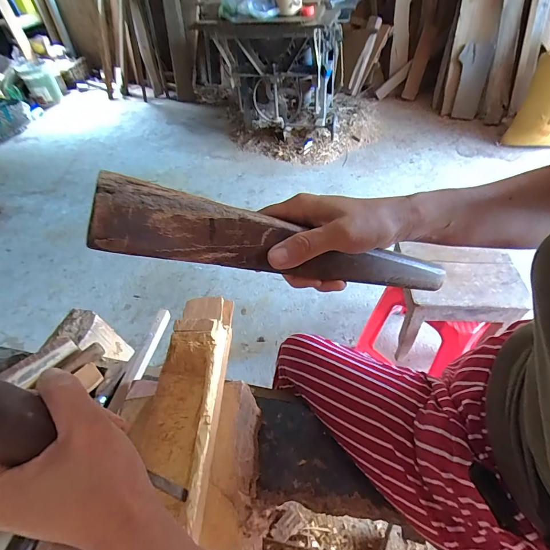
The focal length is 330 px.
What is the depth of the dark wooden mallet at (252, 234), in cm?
27.6
